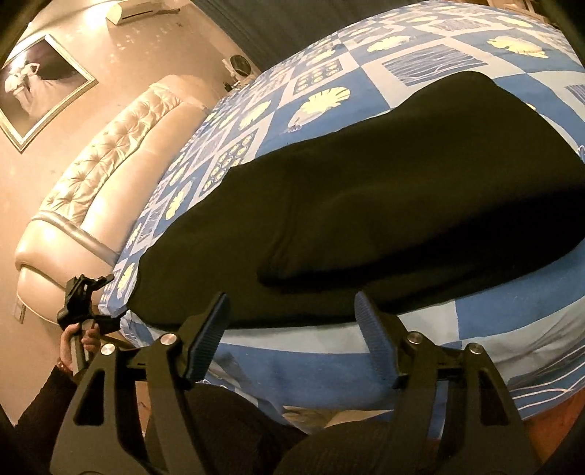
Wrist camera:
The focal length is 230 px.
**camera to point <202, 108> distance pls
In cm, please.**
133.1 centimetres

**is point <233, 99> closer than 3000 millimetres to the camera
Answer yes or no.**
yes

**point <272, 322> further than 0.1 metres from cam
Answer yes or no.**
yes

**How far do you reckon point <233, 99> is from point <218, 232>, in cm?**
136.2 centimetres

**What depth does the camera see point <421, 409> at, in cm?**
4.0 centimetres

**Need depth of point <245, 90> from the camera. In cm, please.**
119.3 centimetres

